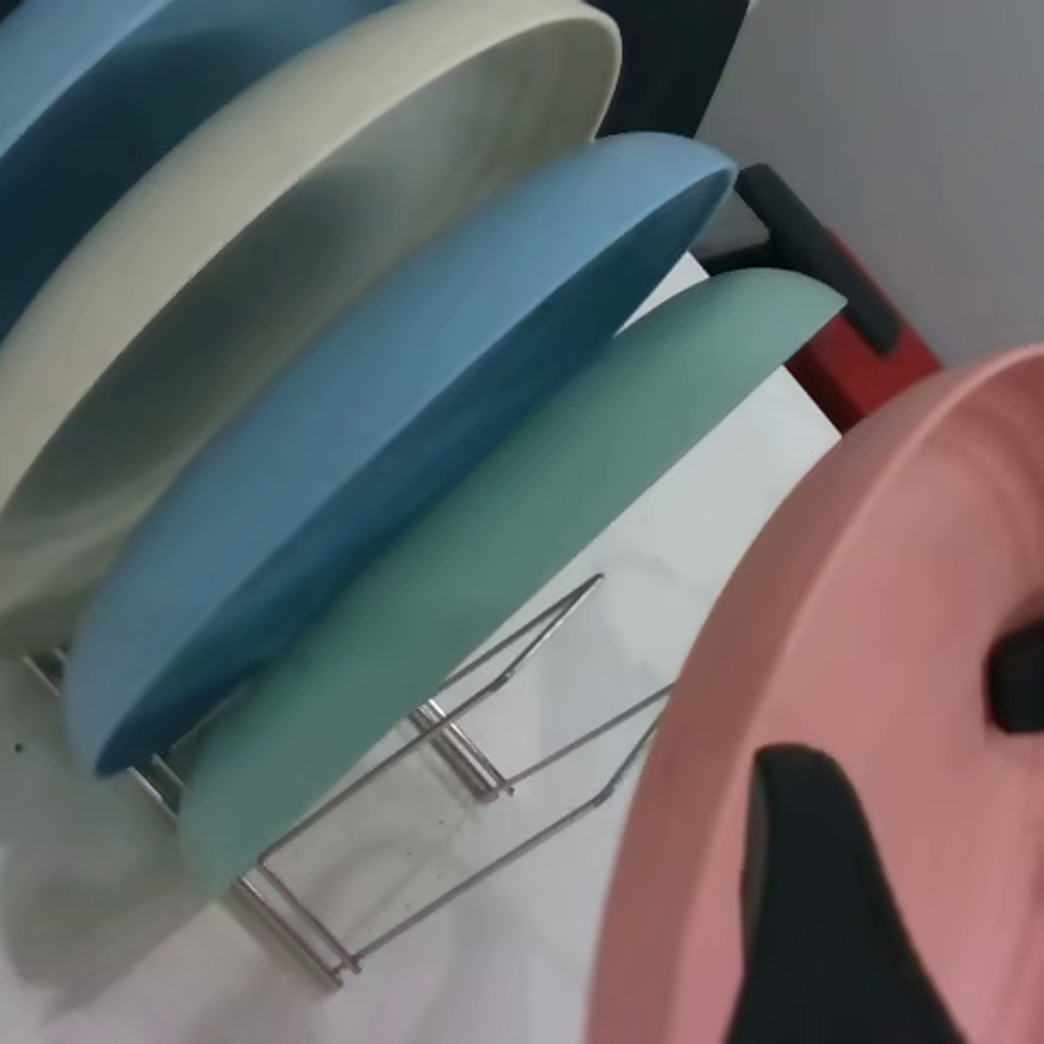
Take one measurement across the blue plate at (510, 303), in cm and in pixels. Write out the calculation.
Actual size ≈ 17.6 cm
Opposite edges: (68, 712), (679, 140)
Size in the image = √((679 - 68)² + (712 - 140)²) = 837 px
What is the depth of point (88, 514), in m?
0.36
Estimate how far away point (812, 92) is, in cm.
179.6
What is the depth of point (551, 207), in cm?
25.3
